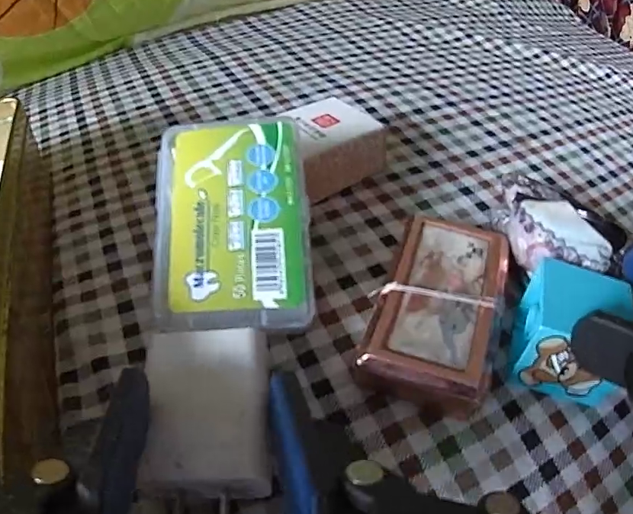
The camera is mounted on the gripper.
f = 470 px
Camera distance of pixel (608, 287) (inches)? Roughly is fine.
5 in.

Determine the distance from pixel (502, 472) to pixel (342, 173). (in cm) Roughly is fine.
14 cm.

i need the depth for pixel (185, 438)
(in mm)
110 mm.

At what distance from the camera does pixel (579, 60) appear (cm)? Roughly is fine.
35 cm.

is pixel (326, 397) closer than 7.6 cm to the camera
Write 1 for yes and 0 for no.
0

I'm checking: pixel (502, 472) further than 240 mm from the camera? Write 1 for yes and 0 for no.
0

